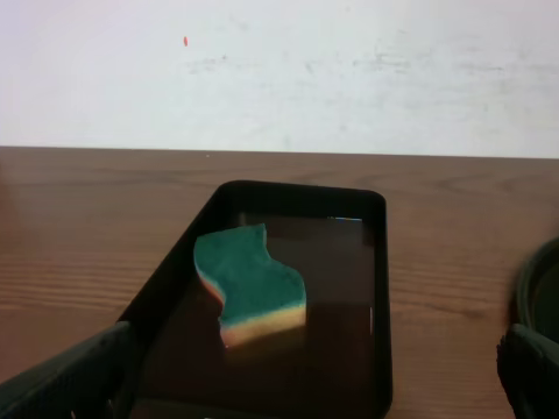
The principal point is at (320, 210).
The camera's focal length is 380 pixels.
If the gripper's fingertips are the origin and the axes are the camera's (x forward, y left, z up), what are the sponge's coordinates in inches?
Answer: (8.4, 2.0, -1.1)
